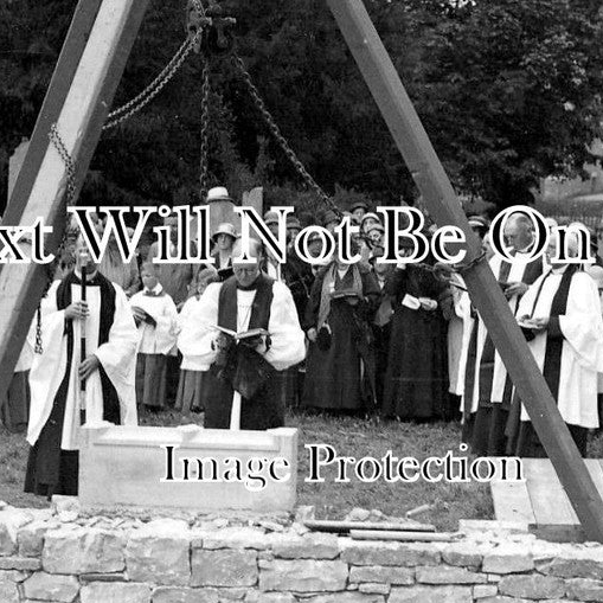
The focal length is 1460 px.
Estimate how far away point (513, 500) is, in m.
7.57
